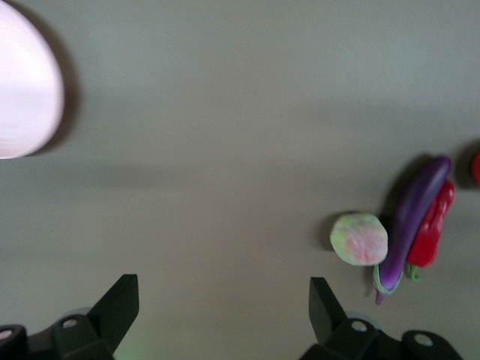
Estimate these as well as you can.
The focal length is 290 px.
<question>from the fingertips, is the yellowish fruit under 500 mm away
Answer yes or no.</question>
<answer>Yes.</answer>
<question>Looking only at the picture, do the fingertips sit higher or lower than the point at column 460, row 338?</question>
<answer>Higher.</answer>
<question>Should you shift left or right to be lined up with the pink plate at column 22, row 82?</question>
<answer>Left.</answer>
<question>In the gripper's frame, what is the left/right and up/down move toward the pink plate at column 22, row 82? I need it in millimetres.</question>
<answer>Left: 273 mm, up: 173 mm.</answer>
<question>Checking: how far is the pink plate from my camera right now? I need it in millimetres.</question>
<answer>371 mm.</answer>
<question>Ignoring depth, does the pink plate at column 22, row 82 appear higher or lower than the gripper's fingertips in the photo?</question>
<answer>Higher.</answer>
